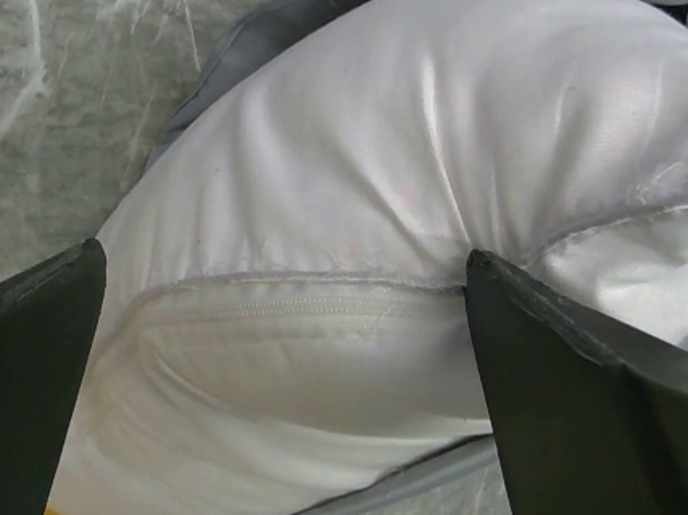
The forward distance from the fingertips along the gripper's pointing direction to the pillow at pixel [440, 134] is 25 mm.
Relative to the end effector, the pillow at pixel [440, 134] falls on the right.
